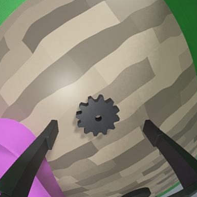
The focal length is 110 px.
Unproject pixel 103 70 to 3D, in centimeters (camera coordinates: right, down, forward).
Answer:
(0.5, -2.8, 10.9)

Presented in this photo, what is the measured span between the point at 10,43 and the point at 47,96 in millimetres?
77

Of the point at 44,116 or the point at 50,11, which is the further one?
the point at 44,116

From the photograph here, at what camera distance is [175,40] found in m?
0.108

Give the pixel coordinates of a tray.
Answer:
(3,158)

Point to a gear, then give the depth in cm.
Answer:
[95, 110], 11.2 cm

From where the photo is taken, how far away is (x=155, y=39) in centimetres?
10.5

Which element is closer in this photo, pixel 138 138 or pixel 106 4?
pixel 106 4

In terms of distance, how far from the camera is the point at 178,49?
112mm

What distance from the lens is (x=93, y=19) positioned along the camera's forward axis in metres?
0.091

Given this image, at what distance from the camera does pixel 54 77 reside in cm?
10.5

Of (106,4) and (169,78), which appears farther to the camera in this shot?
(169,78)

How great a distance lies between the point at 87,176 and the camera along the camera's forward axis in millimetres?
160

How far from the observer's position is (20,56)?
9.1 cm

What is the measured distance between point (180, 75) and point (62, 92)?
155 millimetres

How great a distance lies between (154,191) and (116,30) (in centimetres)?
44.0

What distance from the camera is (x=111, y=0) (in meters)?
0.086

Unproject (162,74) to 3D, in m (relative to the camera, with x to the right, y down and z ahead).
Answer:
(0.078, -0.029, 0.119)

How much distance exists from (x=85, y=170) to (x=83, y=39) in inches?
7.17
